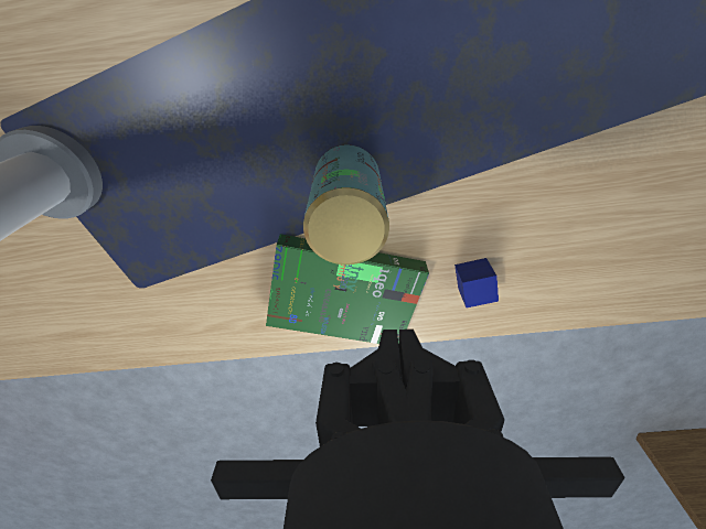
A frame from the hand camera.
Query: Looking at this photo, what's the depth of the block at <477, 282>?
Result: 16.4 in
Query: Which object has the greater depth, the can at <346, 207> or pixel <91, 319>?
Result: Pixel <91, 319>
Query: Checking: how far is pixel <182, 327> from my camera right now?
Result: 19.6 in
Query: Give the range difference of pixel <693, 214> relative to pixel <136, 35>.
Result: 3.7 in
Query: camera to pixel <183, 108> distance pls
Result: 13.8 in
Query: Give me the range from the camera to the book at <342, 292>.
Result: 17.2 in
